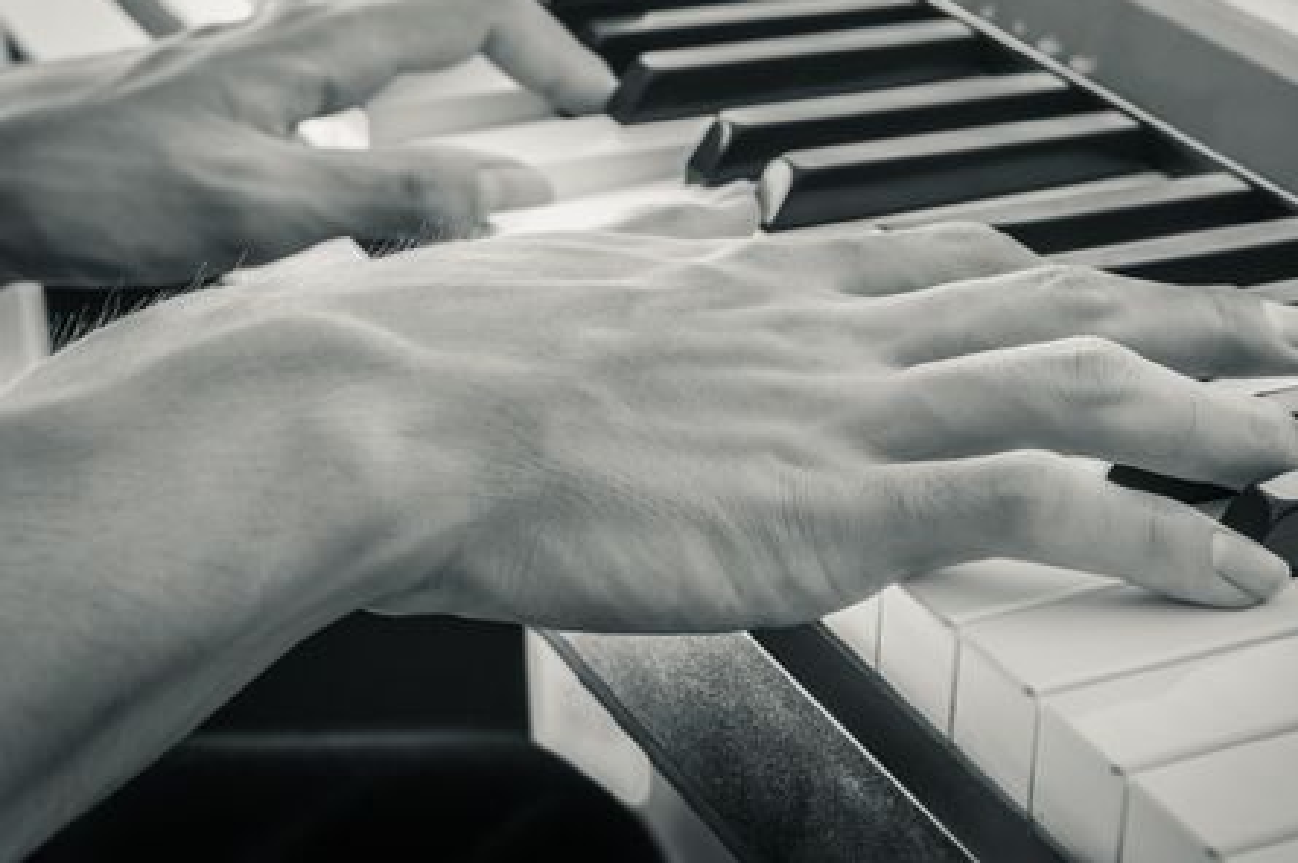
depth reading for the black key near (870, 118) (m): 0.69
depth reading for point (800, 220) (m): 0.66
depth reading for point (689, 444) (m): 0.56
